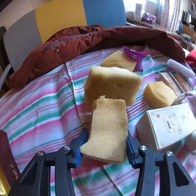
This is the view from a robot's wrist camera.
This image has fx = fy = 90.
By how much does the camera's distance to the maroon jacket at [79, 43] exceed its distance to the white carton at [170, 125]? Answer in a sentence. Compared with the white carton at [170, 125], the maroon jacket at [79, 43] is farther from the lens by 15.6 cm.
Estimate the distance between the camera and the big sponge at [111, 84]. Answer in a sentence. The big sponge at [111, 84] lies at roughly 12.3 cm from the camera.
Please compute the straight-line distance between the big sponge at [111, 84] and the maroon jacket at [79, 43]. Answer in a sentence. The 3D distance between the big sponge at [111, 84] and the maroon jacket at [79, 43] comes to 21.7 cm.
Which is the closer of the two, the yellow sponge at [108, 129] or point [34, 102]? Answer in a sentence. The yellow sponge at [108, 129] and point [34, 102] differ in depth, and the closer of them is the yellow sponge at [108, 129].
i need the depth for point [158, 50]
Answer in a sentence. Looking through the camera, point [158, 50] is about 26.4 cm away.
